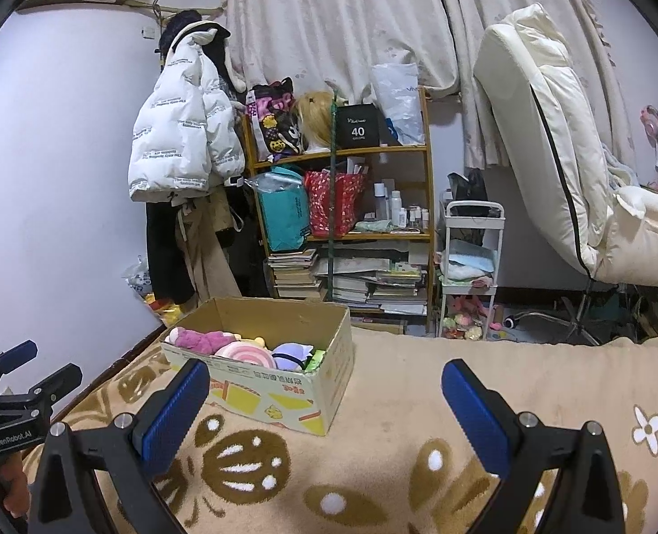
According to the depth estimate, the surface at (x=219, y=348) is 351 millimeters from the camera.
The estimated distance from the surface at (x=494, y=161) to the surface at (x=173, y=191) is 1148 millimeters.
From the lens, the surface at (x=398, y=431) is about 292 millimeters away.
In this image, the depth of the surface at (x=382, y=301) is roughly 1146 millimeters.
